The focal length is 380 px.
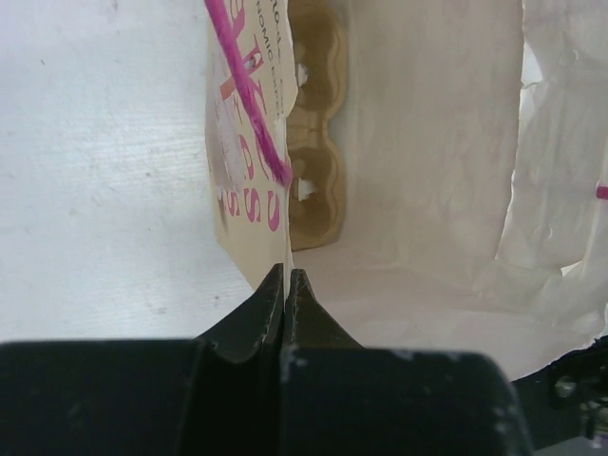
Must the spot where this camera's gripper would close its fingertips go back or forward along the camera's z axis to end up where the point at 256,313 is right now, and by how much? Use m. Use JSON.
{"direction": "back", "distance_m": 0.055}

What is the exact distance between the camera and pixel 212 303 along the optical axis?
0.371 metres

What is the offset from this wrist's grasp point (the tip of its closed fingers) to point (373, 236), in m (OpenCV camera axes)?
(0.052, -0.015, 0.094)

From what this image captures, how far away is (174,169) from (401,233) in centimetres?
22.0

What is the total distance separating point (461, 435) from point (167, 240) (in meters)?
0.355

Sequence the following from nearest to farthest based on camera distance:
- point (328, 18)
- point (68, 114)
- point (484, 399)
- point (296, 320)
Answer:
1. point (484, 399)
2. point (296, 320)
3. point (328, 18)
4. point (68, 114)

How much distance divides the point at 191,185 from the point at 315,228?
16.1 centimetres

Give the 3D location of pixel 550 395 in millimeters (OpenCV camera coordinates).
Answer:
(326, 214, 483)

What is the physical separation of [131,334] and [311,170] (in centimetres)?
24.7

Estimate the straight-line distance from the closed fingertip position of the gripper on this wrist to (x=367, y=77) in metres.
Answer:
0.154

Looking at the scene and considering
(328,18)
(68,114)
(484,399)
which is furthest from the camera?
(68,114)

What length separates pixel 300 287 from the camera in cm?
11.7

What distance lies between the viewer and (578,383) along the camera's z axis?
0.485 m

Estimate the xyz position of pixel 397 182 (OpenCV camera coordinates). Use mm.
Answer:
(61, -32, 240)

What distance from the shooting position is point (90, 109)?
12.78 inches

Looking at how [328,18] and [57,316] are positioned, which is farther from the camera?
[57,316]

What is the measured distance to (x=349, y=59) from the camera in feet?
0.785

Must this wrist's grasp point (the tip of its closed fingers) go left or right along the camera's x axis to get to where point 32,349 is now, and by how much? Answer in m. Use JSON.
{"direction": "left", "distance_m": 0.019}

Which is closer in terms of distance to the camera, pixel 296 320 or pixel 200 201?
pixel 296 320

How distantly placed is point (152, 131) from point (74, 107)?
6.6cm

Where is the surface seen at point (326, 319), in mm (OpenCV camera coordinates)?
(6, 21, 92)

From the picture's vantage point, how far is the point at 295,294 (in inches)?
4.32

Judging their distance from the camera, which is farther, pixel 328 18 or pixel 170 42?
pixel 170 42

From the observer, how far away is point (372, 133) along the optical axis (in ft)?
0.796

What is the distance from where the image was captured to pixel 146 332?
1.181ft

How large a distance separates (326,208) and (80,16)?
273 mm

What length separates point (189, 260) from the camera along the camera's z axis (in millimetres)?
361
